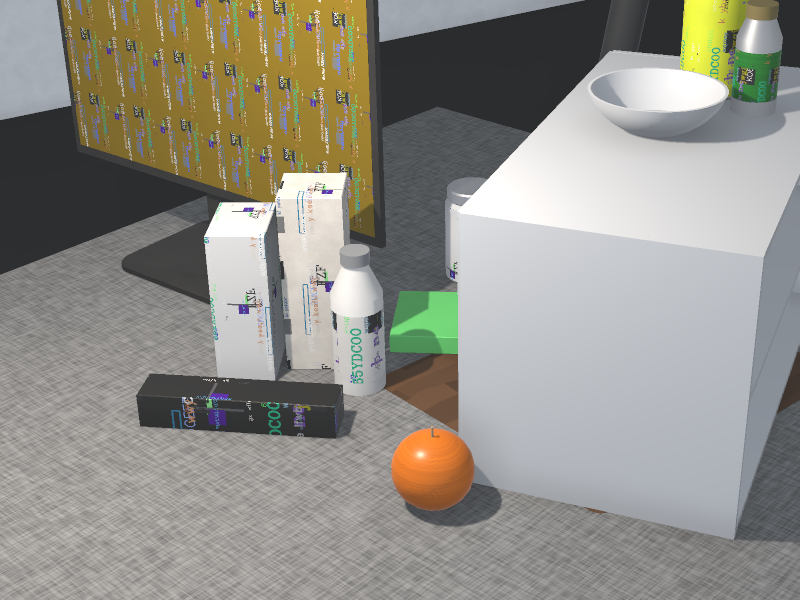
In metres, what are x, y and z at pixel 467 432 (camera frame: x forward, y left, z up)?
(1.256, -0.061, -0.121)

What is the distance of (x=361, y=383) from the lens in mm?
1415

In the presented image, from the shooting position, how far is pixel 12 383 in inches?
57.58

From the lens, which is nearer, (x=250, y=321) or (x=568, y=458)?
(x=568, y=458)

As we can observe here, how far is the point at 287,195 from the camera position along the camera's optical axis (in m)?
1.390

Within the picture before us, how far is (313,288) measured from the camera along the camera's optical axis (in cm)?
142.9

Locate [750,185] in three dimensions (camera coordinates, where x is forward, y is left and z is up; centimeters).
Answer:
(119.9, -30.4, 9.9)

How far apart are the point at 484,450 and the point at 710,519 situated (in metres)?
0.209

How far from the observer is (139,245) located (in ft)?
5.797

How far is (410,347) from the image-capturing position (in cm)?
149.6

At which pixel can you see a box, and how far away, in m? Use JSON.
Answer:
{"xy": [241, 405], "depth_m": 1.349}

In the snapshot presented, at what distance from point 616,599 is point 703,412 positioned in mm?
170

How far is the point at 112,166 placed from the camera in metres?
4.235

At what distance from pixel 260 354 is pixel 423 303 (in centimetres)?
21.6

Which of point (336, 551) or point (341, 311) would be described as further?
point (341, 311)

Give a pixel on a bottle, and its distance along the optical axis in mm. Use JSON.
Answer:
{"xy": [757, 61], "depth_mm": 1326}

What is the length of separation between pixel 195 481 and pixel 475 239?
36.0 cm

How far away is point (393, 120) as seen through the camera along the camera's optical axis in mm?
4541

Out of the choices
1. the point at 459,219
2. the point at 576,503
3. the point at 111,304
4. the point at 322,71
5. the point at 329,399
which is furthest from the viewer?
the point at 111,304
